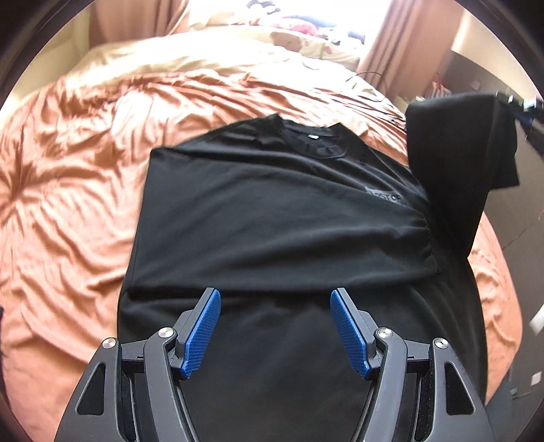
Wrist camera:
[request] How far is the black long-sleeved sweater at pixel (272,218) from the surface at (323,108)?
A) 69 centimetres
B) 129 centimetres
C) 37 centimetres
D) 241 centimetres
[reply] C)
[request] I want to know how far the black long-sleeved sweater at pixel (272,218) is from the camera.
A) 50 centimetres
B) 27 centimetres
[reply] B)
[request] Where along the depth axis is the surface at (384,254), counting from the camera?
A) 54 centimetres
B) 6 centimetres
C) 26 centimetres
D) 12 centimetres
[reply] C)
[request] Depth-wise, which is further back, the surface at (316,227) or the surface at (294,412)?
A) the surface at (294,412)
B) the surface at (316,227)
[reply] B)
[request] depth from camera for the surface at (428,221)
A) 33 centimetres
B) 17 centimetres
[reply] A)
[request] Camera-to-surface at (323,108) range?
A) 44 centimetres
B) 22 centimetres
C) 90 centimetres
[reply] A)
